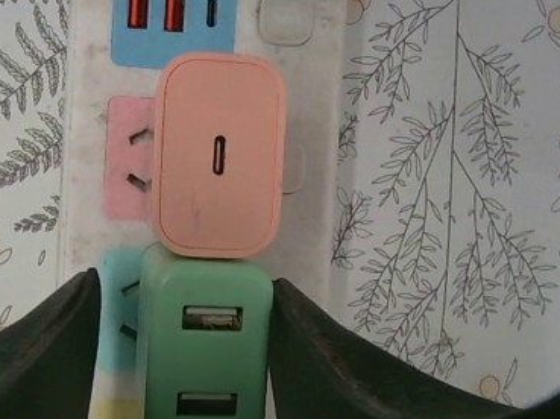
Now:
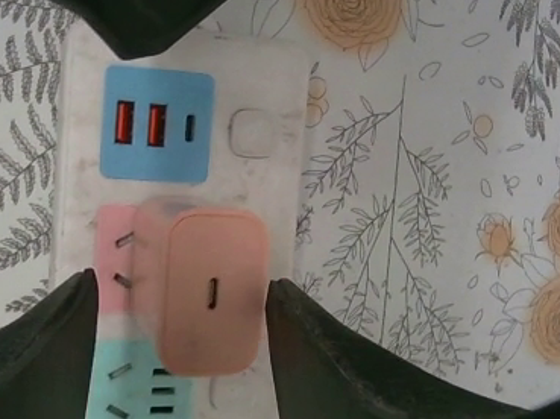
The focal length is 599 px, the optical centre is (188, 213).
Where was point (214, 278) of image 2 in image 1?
[221, 136]
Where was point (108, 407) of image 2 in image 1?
[121, 328]
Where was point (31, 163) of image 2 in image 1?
[38, 68]
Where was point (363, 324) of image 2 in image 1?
[423, 252]
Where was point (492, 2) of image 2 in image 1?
out of view
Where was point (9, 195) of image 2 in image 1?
[16, 103]
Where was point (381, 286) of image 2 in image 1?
[443, 208]
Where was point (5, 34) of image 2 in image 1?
out of view
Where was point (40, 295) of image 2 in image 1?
[51, 214]
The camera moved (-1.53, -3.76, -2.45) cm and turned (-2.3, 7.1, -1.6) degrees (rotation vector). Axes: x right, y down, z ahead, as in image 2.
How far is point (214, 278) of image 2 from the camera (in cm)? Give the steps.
Same point in image 1: (221, 136)
Lens distortion: small
With the camera's turn undone = (221, 136) rotated by (2.3, -7.1, 1.6) degrees = (149, 111)
Disparity in y = 111 - 278 = -167 px
Pixels from centre = 111 - 213 = -102 px
Depth = (focal length × move down - pixels from centre × move ahead) / disparity = (599 × (-3.76) - (-102) × (-2.45)) / (-167) = (-2252.24 - 249.9) / (-167) = -2502.14 / (-167) = 15.0 cm
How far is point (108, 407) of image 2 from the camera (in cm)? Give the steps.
Same point in image 1: (121, 328)
Lens distortion: small
With the camera's turn undone = (121, 328) rotated by (2.3, -7.1, 1.6) degrees = (42, 302)
Disparity in y = 302 - 407 = -105 px
Pixels from centre = 302 - 213 = 89 px
Depth = (focal length × move down - pixels from centre × move ahead) / disparity = (599 × (-3.76) - 89 × (-2.45)) / (-105) = (-2252.24 - (-218.05)) / (-105) = -2034.19 / (-105) = 19.4 cm
